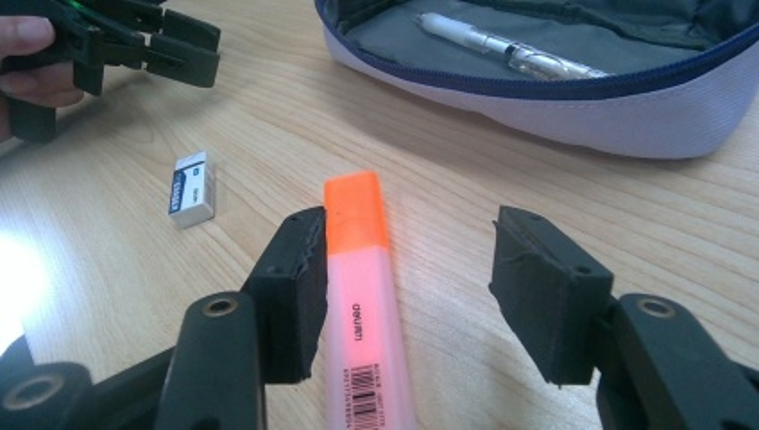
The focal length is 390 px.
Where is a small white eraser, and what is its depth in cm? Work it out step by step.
Position in the image: (190, 203)
Edge pixels: (172, 189), (213, 189)
Size in pixels = 213 - 172 = 41 px
Actual size: about 2.0 cm
Depth = focal length * actual size / size in pixels = 390 * 2.0 / 41 = 19.0 cm
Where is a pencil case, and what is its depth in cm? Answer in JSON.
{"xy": [673, 49], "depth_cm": 18.9}
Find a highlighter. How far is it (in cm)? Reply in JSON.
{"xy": [369, 402], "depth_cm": 10.7}
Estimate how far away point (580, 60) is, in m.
0.194
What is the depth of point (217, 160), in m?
0.221
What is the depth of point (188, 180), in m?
0.197
